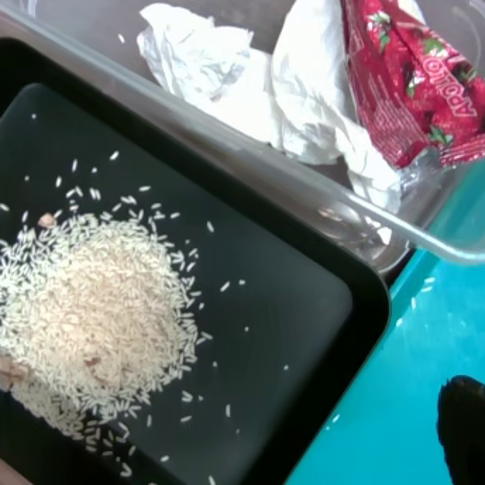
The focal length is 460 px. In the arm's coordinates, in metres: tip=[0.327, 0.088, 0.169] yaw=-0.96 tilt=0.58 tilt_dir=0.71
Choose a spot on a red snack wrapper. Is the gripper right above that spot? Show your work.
Red snack wrapper: at (426, 103)
Where the gripper would land: (241, 327)
Gap right in the image ~ 0.086 m
Gap up in the image ~ 0.107 m
Image right, in the arm's axes = (cos(yaw), sin(yaw)) = (cos(-0.96), sin(-0.96)) = (0.574, -0.819)
Image up, in the arm's axes = (-sin(yaw), cos(yaw)) = (0.819, 0.574)
Move = gap right * image right + gap up * image up = 0.086 * (0.574, -0.819) + 0.107 * (0.819, 0.574) = (0.137, -0.009) m
Target = tip + move = (0.327, 0.088) + (0.137, -0.009) = (0.464, 0.079) m
Length of the move = sqrt(0.137**2 + (-0.009)**2) = 0.137 m
Lined up (within 0.02 m)? 0.137 >= 0.02, so no
